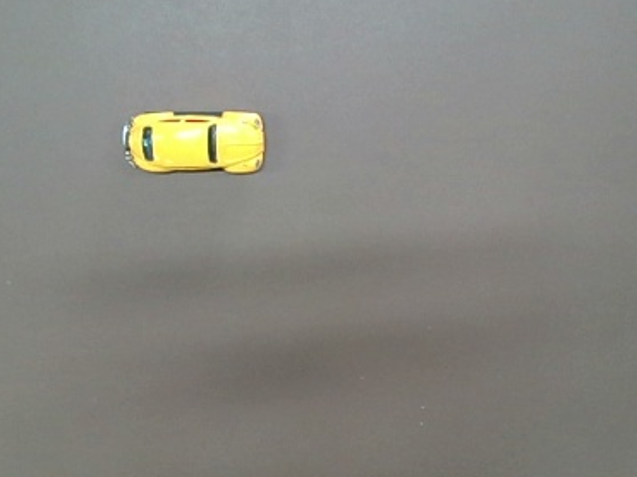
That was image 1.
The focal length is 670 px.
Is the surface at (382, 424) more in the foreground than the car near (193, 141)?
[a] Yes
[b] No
[b] No
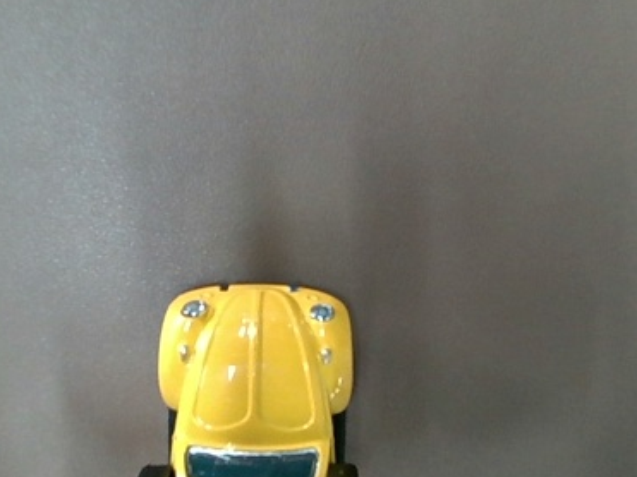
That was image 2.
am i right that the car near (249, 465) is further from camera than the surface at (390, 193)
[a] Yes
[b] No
[b] No
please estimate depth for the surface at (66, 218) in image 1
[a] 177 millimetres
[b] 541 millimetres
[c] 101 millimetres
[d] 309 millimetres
[b] 541 millimetres
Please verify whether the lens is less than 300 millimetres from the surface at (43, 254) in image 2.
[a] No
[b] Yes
[b] Yes
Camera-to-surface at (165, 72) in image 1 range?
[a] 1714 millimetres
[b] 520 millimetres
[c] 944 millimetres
[b] 520 millimetres
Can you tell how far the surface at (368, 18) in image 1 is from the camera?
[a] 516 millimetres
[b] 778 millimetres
[a] 516 millimetres
